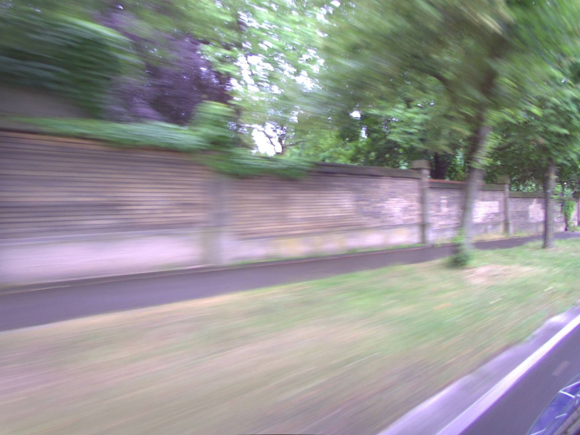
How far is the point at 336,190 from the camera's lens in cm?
1036

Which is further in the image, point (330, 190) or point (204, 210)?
point (330, 190)

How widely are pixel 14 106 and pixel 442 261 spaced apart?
30.3ft

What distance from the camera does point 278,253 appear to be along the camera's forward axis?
895cm

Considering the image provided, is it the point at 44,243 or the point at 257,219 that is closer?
the point at 44,243

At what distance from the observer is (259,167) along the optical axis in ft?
26.8

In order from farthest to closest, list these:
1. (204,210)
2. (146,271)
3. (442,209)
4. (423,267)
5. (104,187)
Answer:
(442,209), (423,267), (204,210), (146,271), (104,187)

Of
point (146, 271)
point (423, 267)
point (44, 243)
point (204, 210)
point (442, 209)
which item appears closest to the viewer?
point (44, 243)

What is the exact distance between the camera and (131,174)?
656 centimetres

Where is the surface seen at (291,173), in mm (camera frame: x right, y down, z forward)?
(36, -1050, 8921)

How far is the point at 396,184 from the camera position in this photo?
12.4 metres

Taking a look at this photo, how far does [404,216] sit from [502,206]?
950 centimetres

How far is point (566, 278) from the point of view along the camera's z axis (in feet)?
23.3

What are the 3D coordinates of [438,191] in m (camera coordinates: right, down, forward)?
(5.83, -0.99, 14.32)

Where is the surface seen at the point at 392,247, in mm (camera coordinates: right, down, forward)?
(3339, 944, 11834)

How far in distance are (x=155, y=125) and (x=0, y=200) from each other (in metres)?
2.78

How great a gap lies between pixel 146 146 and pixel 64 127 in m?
1.36

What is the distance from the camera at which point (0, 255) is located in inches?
209

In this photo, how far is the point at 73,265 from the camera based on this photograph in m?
5.97

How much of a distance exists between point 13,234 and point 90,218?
1091 mm

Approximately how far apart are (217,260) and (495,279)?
18.3ft

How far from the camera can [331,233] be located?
10239 mm

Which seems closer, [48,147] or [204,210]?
[48,147]
